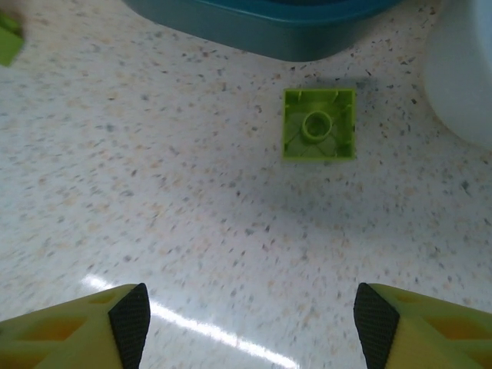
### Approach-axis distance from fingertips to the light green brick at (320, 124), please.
7.1 cm

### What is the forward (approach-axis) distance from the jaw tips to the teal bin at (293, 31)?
4.6 cm

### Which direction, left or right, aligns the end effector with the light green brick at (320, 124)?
right

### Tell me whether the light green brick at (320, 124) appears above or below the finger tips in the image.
above

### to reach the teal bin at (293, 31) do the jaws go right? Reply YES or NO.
YES

